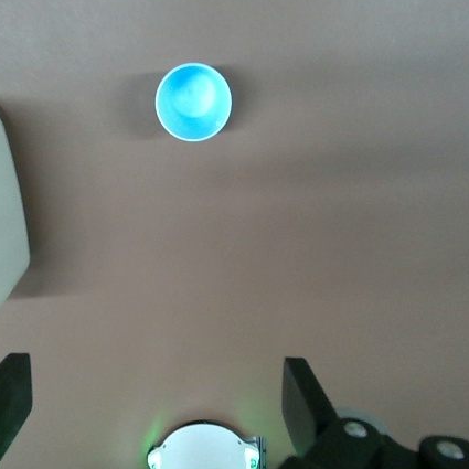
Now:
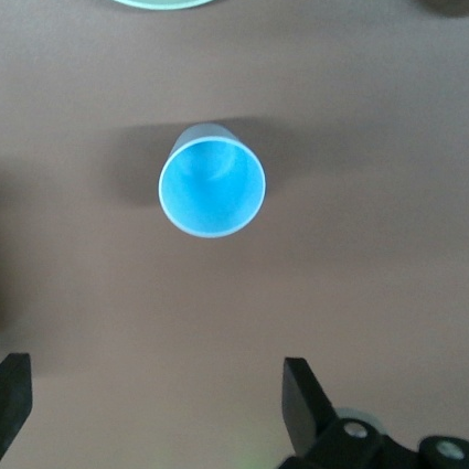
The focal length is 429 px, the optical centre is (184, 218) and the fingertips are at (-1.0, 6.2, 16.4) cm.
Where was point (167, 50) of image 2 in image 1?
[162, 14]
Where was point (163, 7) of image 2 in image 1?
out of view
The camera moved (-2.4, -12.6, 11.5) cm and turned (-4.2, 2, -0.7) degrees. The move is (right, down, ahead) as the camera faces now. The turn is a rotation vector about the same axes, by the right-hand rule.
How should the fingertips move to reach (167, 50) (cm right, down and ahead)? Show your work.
In image 1: (162, 14)
Lens distortion: small
Without the rotation = (162, 14) rotated by (4.2, -2, 0.7) degrees = (149, -27)
Shift in y = -27 - 50 = -77 px
Pixels from centre = -27 - 218 = -245 px
Depth = (focal length * move down - pixels from centre * move ahead) / shift = (429 * (-12.6) - (-245) * 11.5) / (-77) = (-5405.4 - (-2817.5)) / (-77) = -2587.9 / (-77) = 33.6 cm
Right of the camera ~ -1.4 cm
Down from the camera ~ -13.3 cm
From the fingertips = (right, down, depth) - fingertips = (-1.4, -13.3, 33.6) - (-1.0, 6.2, 16.4) = (-0.4, -19.5, 17.2) cm
Between the fingers? no
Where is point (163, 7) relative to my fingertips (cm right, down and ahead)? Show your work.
In image 1: out of view, so can't triangulate
Estimated depth ~ 30.4 cm
Right of the camera = (x - centre x) * depth / focal length = (163 - 184) * 30.4 / 429 = -1.5 cm
Down from the camera = (y - centre y) * depth / focal length = (7 - 218) * 30.4 / 429 = -15.0 cm
From the fingertips = (right, down, depth) - fingertips = (-1.5, -15.0, 30.4) - (-1.0, 6.2, 16.4) = (-0.5, -21.2, 14.0) cm
Between the fingers? no
